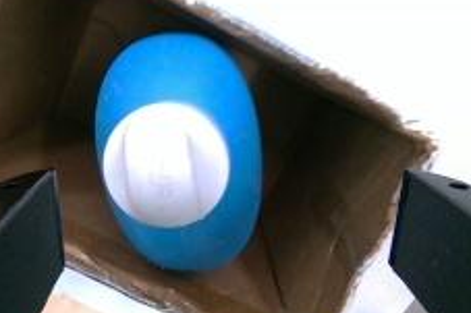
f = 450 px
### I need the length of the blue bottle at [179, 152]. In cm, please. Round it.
8 centimetres

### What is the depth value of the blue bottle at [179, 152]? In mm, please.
107 millimetres

